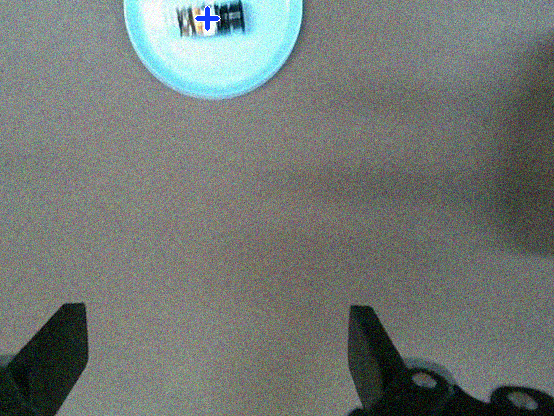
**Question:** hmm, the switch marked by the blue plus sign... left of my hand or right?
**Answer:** Left.

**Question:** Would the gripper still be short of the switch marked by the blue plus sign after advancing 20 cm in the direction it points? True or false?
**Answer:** True.

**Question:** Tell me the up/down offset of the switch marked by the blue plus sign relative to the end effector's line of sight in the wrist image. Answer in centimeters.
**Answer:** Up: 17.8 cm.

